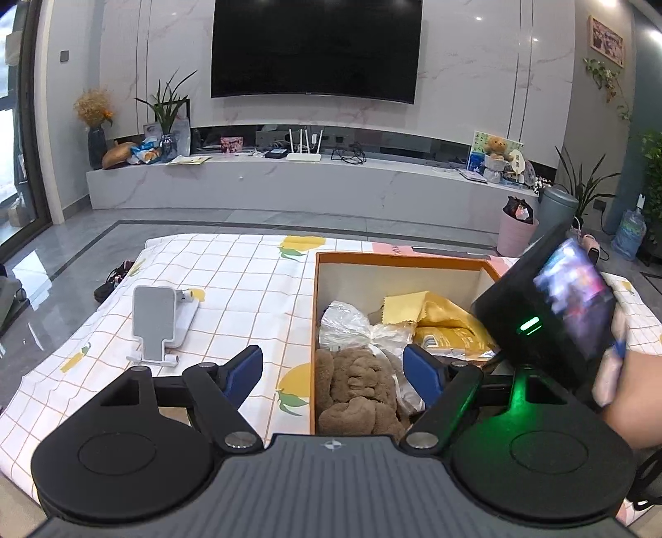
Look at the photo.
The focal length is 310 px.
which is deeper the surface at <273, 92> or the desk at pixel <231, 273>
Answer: the surface at <273, 92>
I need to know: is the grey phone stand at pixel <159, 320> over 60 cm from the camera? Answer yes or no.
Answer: no
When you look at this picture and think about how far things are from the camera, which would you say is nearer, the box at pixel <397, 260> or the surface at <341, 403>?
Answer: the surface at <341, 403>
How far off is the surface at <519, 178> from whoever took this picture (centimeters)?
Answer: 165.8 cm
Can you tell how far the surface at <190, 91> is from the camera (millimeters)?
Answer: 1594 mm
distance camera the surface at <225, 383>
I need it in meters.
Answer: 0.099 m
